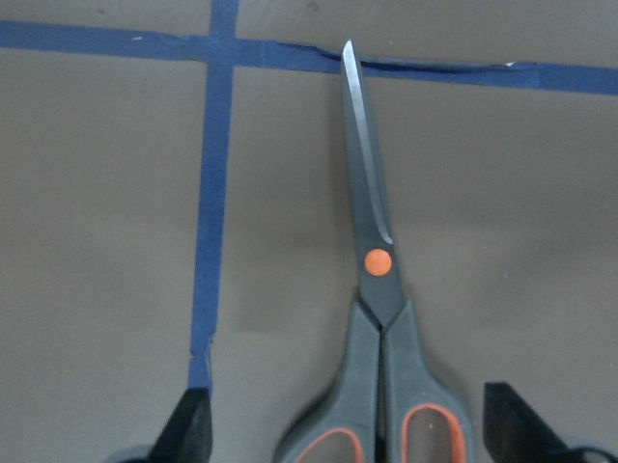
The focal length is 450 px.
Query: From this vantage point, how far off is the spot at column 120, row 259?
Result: roughly 174 mm
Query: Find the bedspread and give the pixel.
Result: The camera can't see the bedspread from here.
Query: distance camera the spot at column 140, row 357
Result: roughly 177 mm
